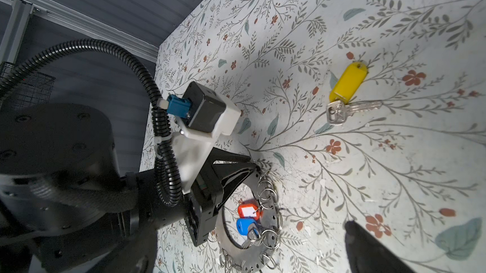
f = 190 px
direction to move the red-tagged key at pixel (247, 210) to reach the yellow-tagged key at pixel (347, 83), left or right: right
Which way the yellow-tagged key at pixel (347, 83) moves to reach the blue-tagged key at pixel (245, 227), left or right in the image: left.
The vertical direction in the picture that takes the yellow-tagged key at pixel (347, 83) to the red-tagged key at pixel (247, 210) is down.
